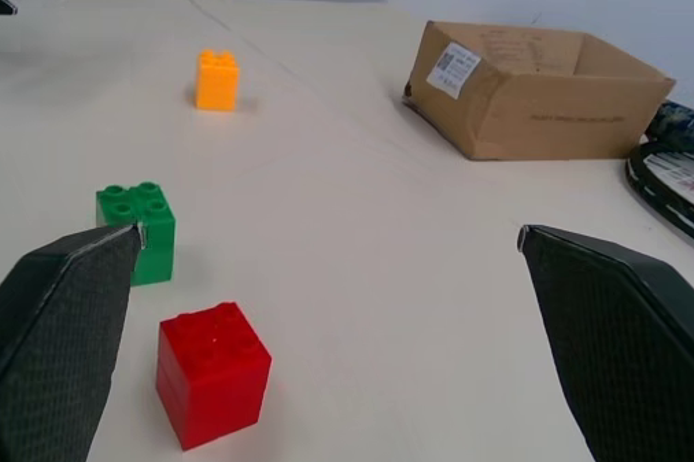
Input: Which way does the orange-yellow brick located at x=218, y=69 have to go in the picture to reach the red cube located at x=213, y=366? Up or down?
Output: down
Input: Suppose the fingers open to 2 in. Is the orange-yellow brick located at x=218, y=69 narrow enough to slip between them?
Output: yes
Input: Depth from the camera, the orange-yellow brick located at x=218, y=69 as reference: is the red cube located at x=213, y=366 closer or farther?
Output: closer
Input: Which way, right or left, should the red cube located at x=213, y=366 be shifted to be centred horizontally in the image?
Output: right
